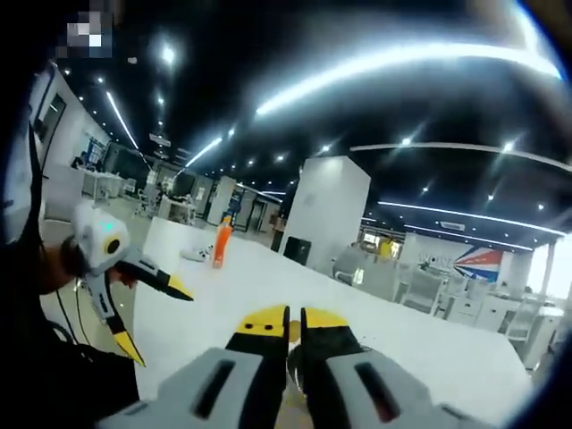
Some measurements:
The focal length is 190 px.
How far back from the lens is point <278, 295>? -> 0.710 m
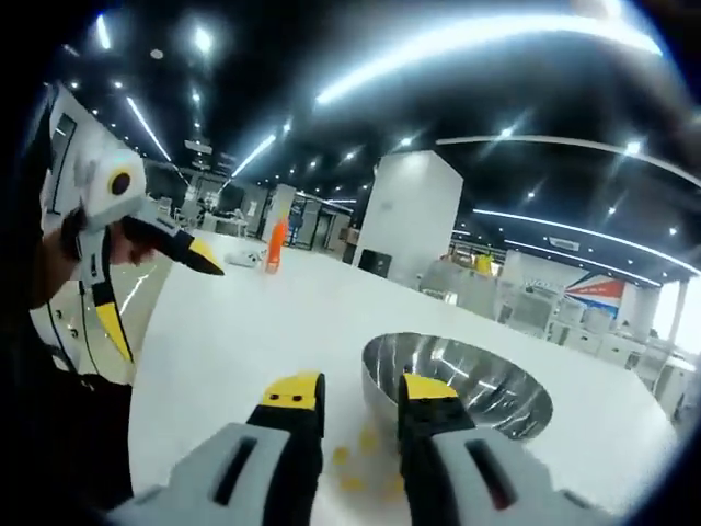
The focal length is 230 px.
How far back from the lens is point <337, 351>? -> 0.373 m
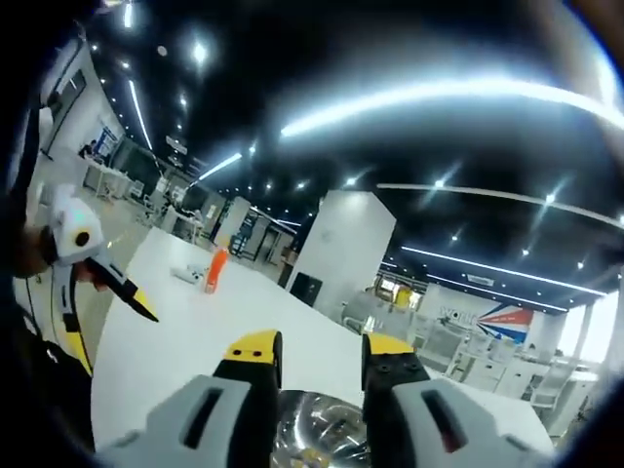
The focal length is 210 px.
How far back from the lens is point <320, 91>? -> 2.101 m
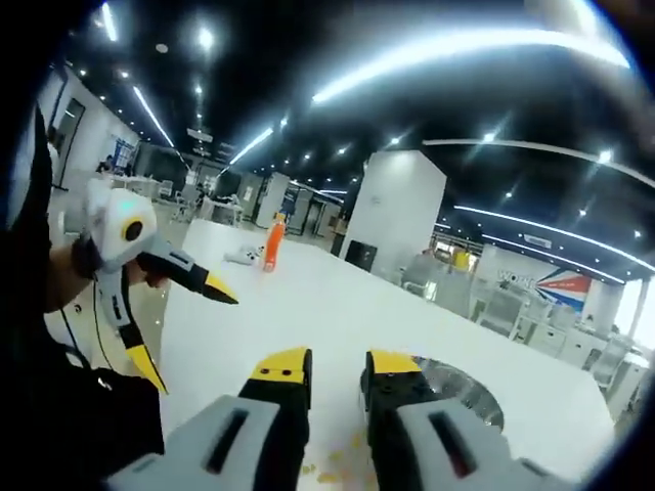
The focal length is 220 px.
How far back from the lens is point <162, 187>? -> 5.108 m
